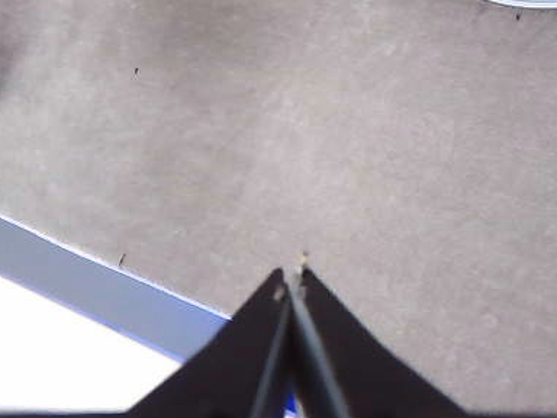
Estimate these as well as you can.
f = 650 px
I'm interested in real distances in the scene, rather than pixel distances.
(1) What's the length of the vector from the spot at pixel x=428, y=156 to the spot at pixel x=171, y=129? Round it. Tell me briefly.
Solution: approx 20 cm
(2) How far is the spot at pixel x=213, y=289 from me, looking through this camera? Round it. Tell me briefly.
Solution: 46 cm, roughly.
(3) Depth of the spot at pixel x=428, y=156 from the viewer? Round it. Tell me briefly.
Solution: It's roughly 42 cm from the lens.
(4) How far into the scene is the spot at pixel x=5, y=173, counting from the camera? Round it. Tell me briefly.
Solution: It's 56 cm away.
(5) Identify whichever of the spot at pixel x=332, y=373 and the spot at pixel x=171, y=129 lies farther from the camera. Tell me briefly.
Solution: I'd go with the spot at pixel x=171, y=129.
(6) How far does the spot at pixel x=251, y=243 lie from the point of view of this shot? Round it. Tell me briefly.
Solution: It's 46 cm away.
